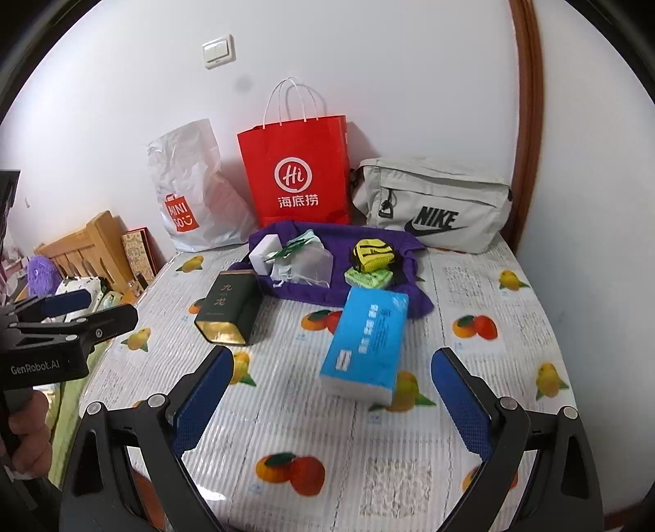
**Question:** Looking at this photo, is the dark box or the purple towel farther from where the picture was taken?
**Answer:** The purple towel.

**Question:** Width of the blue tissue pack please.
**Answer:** 8.5 centimeters.

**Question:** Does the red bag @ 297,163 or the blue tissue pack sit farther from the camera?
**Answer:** The red bag.

